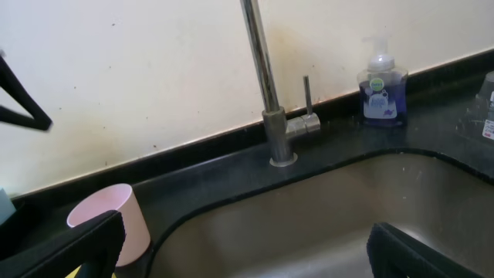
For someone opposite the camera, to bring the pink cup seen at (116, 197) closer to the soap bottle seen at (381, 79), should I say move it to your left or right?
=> left
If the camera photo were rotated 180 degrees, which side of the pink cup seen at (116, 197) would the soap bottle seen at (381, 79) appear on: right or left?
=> left
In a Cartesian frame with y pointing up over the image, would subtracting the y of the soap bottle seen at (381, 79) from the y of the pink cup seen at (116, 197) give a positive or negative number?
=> negative
